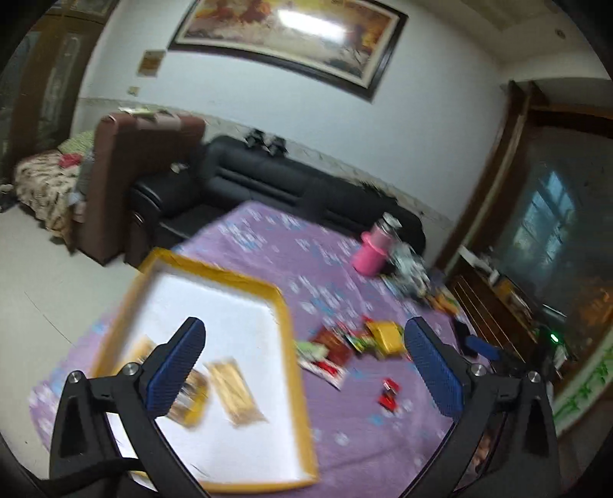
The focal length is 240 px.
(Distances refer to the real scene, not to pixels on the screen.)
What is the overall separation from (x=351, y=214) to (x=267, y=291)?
1318 mm

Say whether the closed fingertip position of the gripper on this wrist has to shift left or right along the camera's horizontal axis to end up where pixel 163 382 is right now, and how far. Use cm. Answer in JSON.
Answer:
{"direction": "left", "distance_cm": 5.0}

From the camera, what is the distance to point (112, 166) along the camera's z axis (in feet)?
2.714

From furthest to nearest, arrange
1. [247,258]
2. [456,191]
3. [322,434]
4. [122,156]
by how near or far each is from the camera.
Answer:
[456,191], [122,156], [247,258], [322,434]

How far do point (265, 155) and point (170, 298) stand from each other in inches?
56.16

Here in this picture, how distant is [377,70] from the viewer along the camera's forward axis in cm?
134.6

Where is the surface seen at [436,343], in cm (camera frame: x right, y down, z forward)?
(5.5, 3.7, 8.2)

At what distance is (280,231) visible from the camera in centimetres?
70.6

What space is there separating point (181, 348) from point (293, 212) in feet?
4.899

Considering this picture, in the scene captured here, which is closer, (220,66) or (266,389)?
(266,389)

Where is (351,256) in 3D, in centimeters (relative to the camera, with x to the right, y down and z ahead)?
(15.5, 1.3, 75.6)

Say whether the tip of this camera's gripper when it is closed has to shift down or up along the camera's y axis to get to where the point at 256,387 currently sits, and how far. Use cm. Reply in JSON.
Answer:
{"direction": "down", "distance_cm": 13.6}

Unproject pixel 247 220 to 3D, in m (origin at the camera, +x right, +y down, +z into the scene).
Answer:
(-0.164, -0.094, 0.667)

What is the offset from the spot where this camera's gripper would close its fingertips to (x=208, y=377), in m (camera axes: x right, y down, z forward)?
(-0.114, 0.114, 0.106)

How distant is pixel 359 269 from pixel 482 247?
1.327m

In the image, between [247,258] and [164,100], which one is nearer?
[247,258]

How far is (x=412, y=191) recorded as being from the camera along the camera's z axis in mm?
1753

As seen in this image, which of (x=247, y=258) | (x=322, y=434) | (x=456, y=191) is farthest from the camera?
(x=456, y=191)

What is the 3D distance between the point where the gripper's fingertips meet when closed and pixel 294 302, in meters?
0.324

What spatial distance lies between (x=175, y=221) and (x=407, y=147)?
1.717 meters

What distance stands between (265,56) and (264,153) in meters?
0.838

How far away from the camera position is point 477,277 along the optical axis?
119.9 centimetres

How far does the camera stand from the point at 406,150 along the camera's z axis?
63.56 inches

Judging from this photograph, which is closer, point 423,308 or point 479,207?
point 423,308

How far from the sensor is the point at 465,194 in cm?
170.3

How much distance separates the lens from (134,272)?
1.184 meters

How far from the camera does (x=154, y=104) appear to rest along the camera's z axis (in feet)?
4.861
